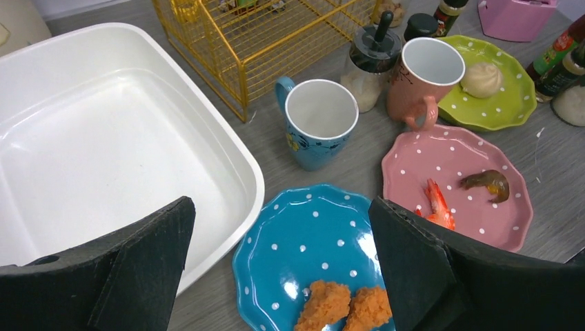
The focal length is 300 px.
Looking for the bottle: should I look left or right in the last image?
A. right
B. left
A
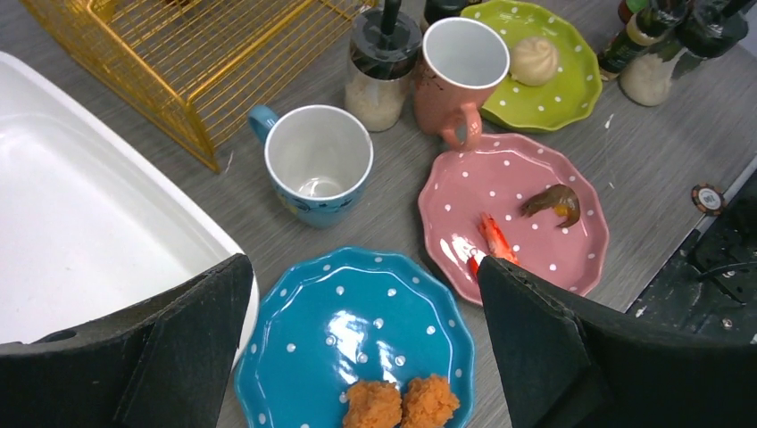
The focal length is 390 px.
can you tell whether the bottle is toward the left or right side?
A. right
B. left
A
